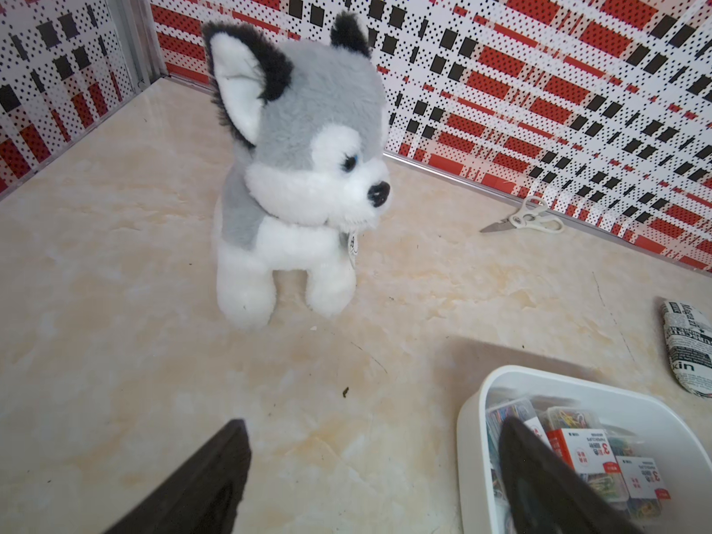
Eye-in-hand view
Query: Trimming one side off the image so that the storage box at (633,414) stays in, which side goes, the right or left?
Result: left
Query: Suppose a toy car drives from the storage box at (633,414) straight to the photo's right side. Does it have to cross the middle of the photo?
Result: no
